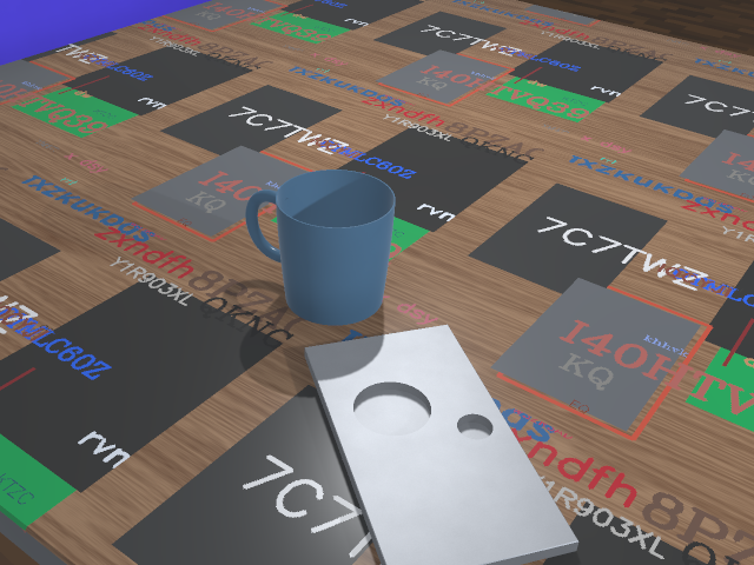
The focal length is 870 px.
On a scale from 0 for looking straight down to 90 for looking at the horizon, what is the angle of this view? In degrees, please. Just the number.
55
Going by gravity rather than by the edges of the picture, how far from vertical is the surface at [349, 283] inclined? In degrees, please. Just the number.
4
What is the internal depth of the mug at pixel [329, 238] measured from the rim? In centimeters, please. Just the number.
8.6
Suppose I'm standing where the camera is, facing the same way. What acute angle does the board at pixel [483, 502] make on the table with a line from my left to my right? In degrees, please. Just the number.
73
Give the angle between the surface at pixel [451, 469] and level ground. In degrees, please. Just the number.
0
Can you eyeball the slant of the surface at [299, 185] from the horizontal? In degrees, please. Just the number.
89
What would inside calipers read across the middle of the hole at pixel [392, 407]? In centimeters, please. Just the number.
5.3
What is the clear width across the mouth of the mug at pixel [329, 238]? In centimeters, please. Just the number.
8.8
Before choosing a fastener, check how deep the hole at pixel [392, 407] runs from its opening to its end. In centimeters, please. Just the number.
0.7
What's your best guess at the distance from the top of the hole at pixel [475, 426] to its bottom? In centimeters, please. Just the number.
0.8
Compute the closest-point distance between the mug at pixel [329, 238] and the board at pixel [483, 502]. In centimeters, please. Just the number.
2.8
